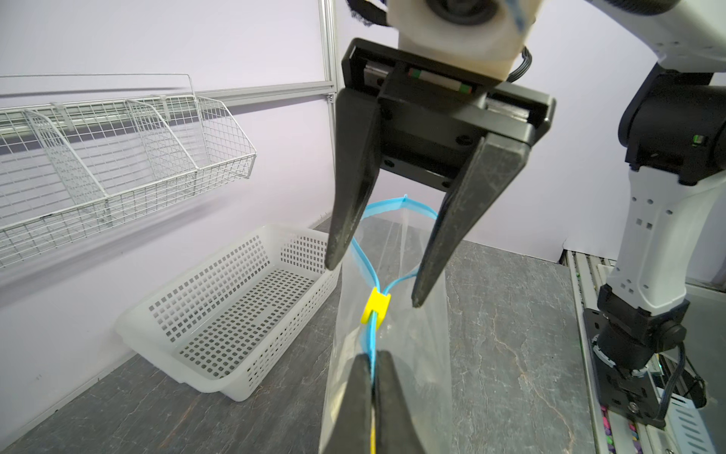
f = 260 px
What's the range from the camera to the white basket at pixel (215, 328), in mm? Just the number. 506
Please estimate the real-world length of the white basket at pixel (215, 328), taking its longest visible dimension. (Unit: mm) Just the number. 362
